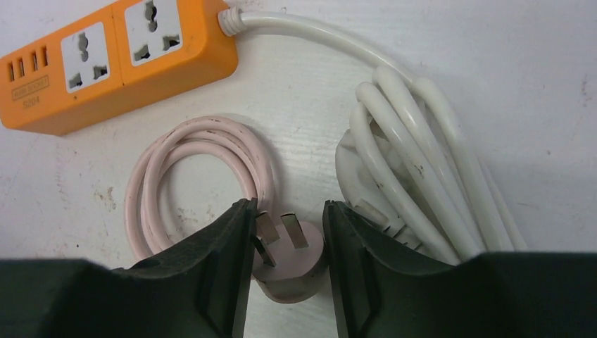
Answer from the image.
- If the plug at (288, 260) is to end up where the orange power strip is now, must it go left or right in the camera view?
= left
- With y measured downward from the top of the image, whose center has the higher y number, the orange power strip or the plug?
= the plug
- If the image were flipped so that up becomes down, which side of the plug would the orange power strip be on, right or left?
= left
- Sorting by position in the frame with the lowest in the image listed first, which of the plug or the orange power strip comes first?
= the plug
